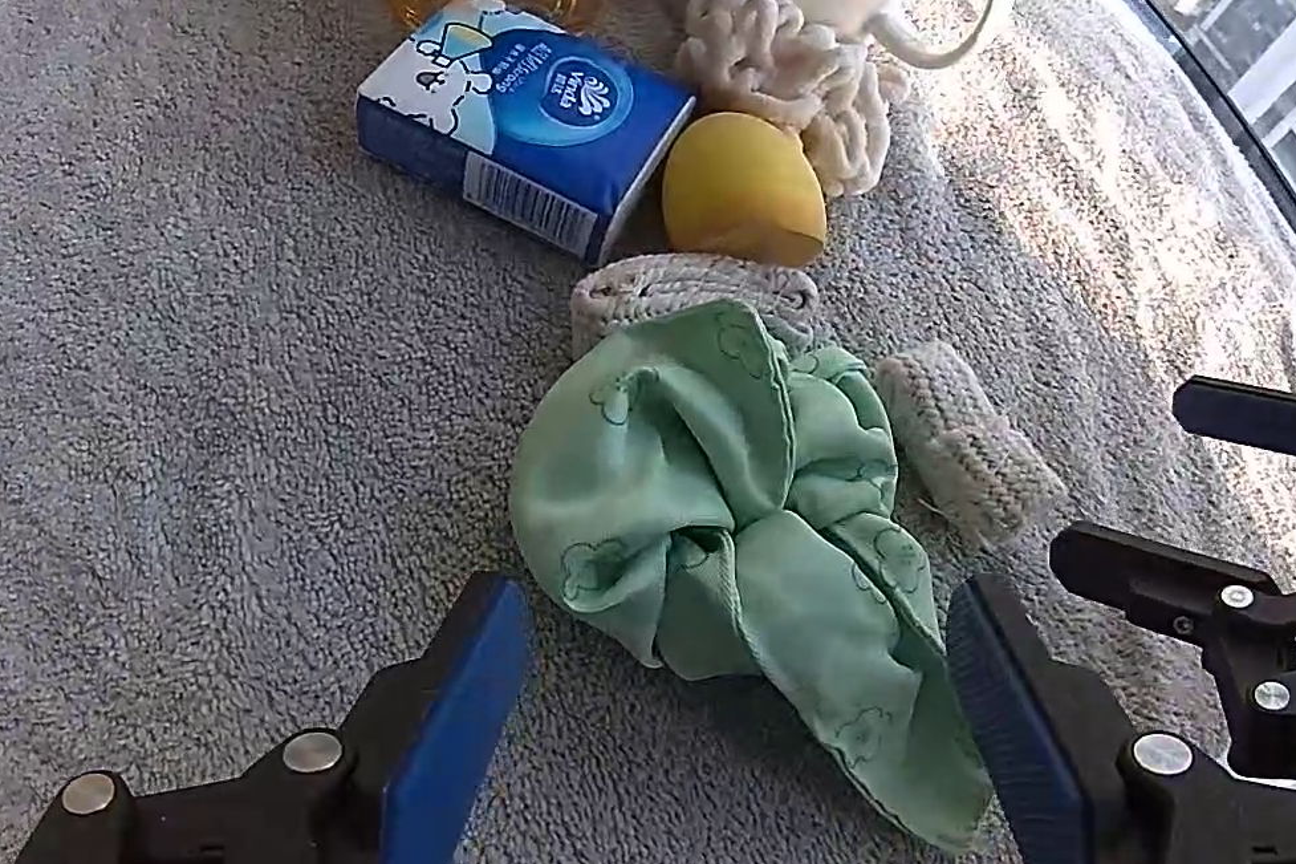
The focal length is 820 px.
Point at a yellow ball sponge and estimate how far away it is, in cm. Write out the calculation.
Location: (742, 189)
Opposite edges: (663, 174), (822, 197)
Size in the image = √((822 − 663)² + (197 − 174)²) = 161 px
Real size ≈ 3.8 cm
Distance = focal length × real size ÷ size in the image = 820 × 3.8 ÷ 161 = 19.4 cm
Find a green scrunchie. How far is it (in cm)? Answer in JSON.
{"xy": [706, 475], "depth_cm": 14.6}
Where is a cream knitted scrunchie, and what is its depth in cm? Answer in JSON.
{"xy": [750, 51], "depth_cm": 20.7}
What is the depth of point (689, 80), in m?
0.215
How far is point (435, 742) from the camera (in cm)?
7.7
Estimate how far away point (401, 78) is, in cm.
18.1
